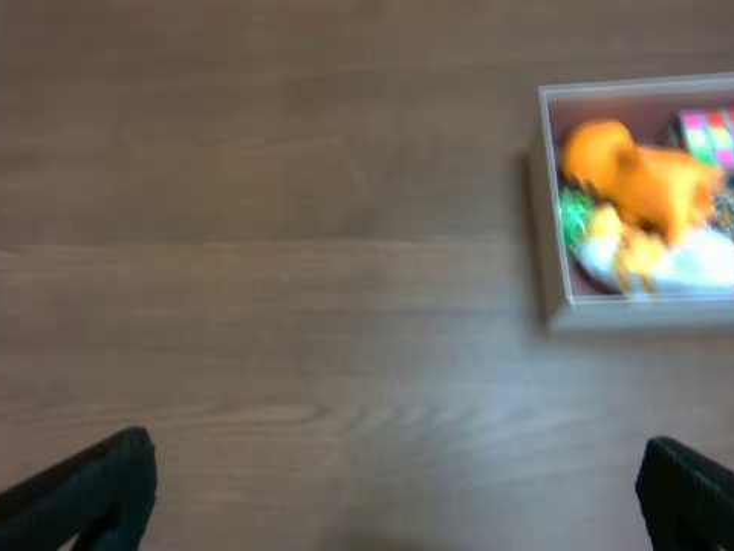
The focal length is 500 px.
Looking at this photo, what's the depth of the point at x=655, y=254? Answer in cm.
about 38.6 cm
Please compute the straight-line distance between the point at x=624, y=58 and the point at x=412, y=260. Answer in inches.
about 12.8 in
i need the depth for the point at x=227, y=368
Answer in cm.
about 47.4 cm
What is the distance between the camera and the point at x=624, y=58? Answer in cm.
about 51.7 cm
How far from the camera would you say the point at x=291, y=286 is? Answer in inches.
about 19.3 in
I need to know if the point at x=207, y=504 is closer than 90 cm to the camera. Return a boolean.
true
